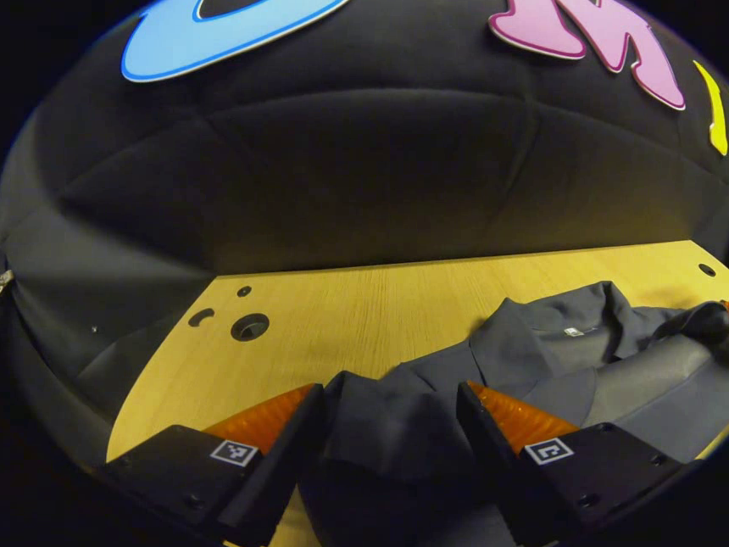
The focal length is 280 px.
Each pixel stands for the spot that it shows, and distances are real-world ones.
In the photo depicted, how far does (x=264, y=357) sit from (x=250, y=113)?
276 mm

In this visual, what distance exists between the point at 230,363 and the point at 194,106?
30.7 cm

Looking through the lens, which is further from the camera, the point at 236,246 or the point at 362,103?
the point at 236,246

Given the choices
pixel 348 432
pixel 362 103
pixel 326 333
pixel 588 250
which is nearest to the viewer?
pixel 348 432

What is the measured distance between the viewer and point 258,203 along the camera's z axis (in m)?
0.287

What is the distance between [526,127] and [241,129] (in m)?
0.288

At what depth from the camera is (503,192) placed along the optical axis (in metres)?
0.267

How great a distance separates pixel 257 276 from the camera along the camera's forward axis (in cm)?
39.3

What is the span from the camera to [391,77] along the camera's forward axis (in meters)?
0.180

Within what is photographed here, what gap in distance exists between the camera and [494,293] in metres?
0.296

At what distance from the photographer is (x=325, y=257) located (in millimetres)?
359

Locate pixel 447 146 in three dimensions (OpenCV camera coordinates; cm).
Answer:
(7.8, -14.2, 23.0)

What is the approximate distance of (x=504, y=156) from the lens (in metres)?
0.231

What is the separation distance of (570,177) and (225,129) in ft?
1.275

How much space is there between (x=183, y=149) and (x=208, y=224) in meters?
0.119

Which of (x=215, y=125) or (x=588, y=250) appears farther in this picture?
(x=588, y=250)

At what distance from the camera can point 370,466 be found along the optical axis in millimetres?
136

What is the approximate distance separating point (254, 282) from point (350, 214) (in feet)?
0.624

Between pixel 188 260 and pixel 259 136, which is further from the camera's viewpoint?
pixel 188 260

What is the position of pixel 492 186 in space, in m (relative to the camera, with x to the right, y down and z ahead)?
(0.140, -0.110, 0.261)

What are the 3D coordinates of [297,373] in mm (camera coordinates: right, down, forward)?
(-65, 106, 234)

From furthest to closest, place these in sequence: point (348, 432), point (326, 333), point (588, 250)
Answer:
point (588, 250), point (326, 333), point (348, 432)

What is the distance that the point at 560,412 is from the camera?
140 mm
